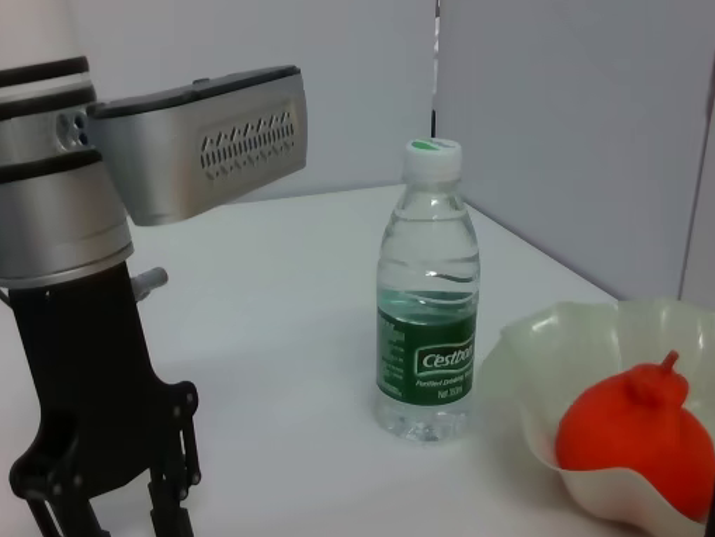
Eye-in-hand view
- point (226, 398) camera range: 55.5 cm
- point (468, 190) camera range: 90.3 cm
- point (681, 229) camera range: 61.8 cm
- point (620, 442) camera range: 43.4 cm
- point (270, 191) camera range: 91.8 cm
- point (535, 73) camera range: 75.5 cm
